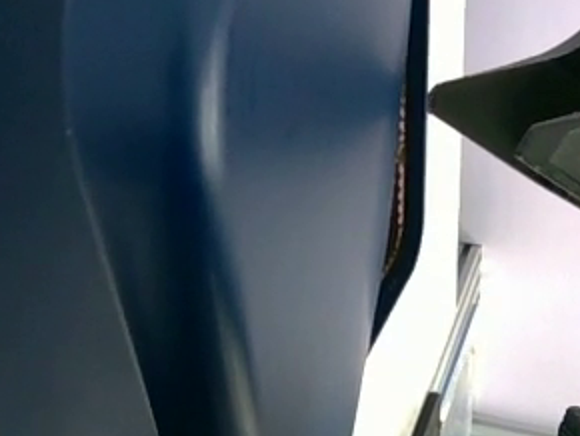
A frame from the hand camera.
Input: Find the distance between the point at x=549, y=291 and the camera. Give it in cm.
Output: 86.9
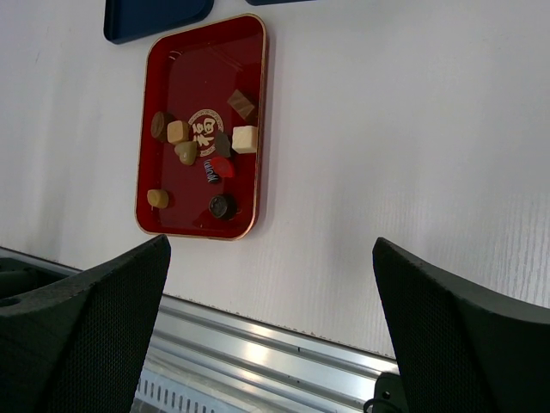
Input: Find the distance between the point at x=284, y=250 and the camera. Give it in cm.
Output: 33.4
